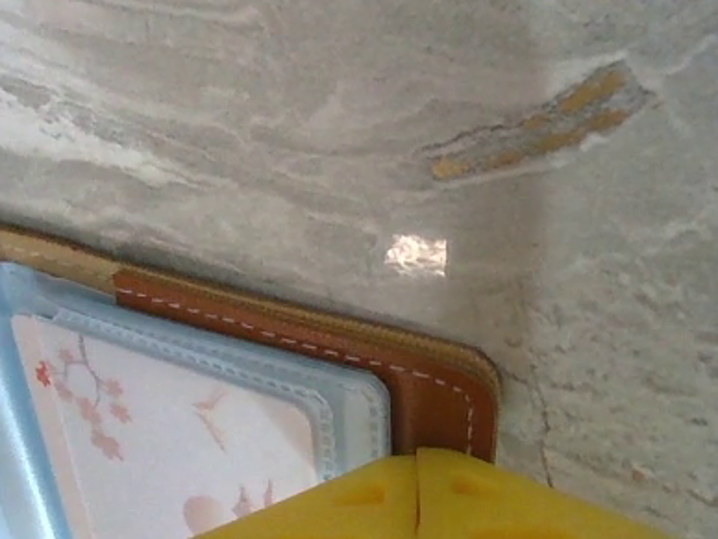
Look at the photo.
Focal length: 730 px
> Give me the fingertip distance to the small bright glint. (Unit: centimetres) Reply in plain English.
From the fingertips, the distance to the small bright glint comes to 3.2 centimeters.
